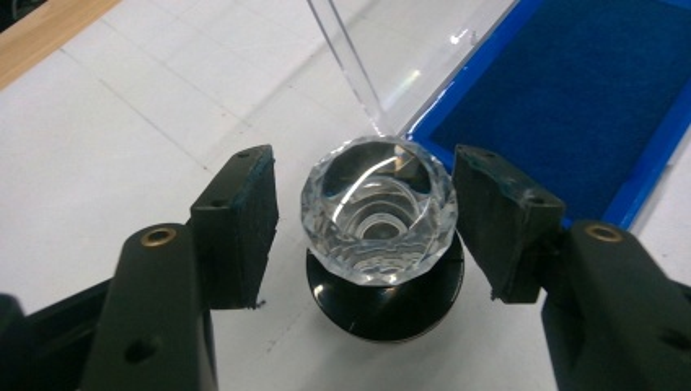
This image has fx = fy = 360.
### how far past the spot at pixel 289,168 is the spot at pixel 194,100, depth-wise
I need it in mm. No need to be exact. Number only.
27

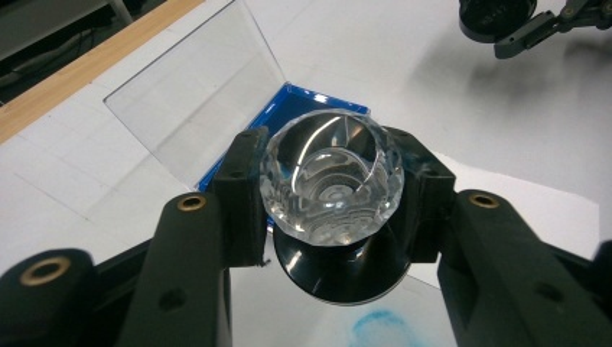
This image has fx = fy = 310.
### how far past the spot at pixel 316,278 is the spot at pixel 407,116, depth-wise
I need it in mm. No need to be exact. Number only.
186

